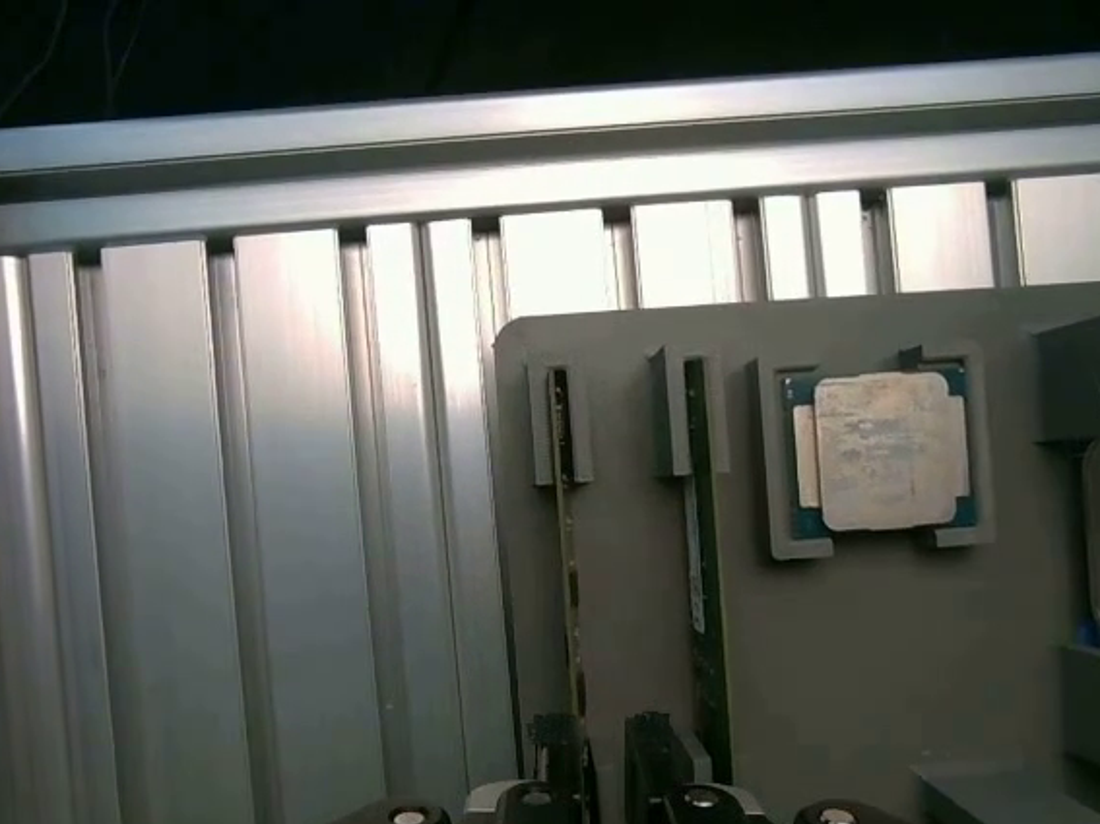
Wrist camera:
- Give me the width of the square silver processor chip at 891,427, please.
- 4.2 centimeters
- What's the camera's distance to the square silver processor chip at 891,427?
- 21.1 centimeters
